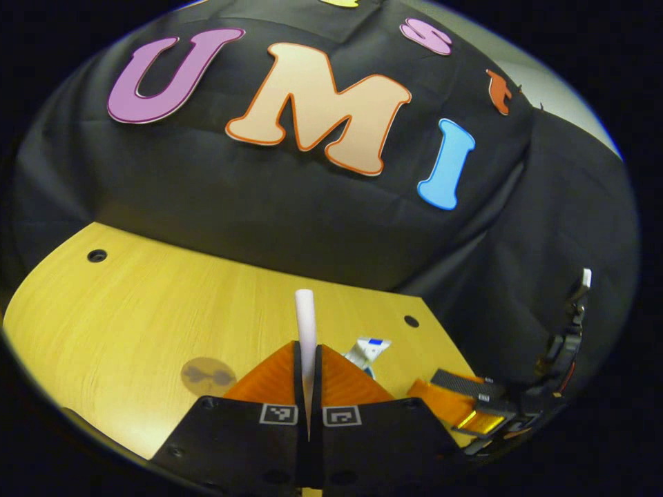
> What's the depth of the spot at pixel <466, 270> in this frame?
0.736 metres.
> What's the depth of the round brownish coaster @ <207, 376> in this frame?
0.243 metres.
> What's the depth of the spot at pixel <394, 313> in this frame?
0.622 metres.
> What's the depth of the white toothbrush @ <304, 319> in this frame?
0.134 metres.
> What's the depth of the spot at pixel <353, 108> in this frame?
0.371 metres.
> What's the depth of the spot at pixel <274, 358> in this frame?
0.111 metres.
